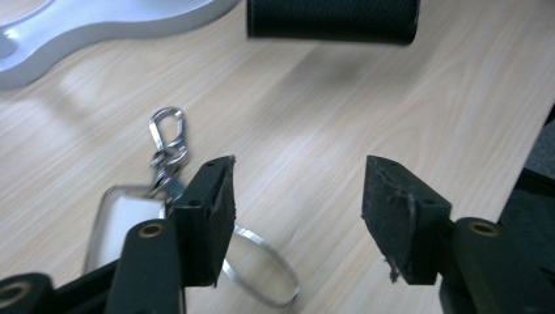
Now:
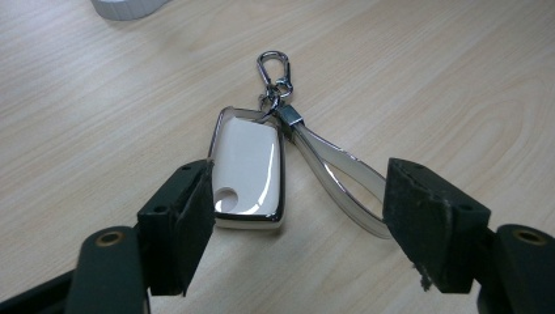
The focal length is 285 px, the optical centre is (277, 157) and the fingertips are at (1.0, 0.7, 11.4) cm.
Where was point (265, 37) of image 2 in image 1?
[162, 90]
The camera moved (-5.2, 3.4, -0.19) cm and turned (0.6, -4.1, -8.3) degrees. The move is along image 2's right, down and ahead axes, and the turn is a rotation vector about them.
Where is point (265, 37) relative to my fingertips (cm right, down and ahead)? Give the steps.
Same point in image 1: (162, 90)
Lens distortion: small
With the camera's turn undone = (162, 90) rotated by (-0.6, 4.1, 8.3) degrees = (196, 81)
Parallax in x = 196 - 265 = -69 px
Pixels from centre = 196 - 277 = -81 px
Depth = (focal length * move right - pixels from centre * move ahead) / parallax = (285 * (-5.2) - (-81) * (-0.19)) / (-69) = (-1482 - 15.39) / (-69) = -1497.39 / (-69) = 21.7 cm
Right of the camera = (x - centre x) * depth / focal length = (265 - 277) * 21.7 / 285 = -0.9 cm
Down from the camera = (y - centre y) * depth / focal length = (37 - 157) * 21.7 / 285 = -9.1 cm
Offset = (right, down, depth) - fingertips = (-0.9, -9.1, 21.7) - (1.0, 0.7, 11.4) = (-1.9, -9.8, 10.3) cm
Between the fingers? no
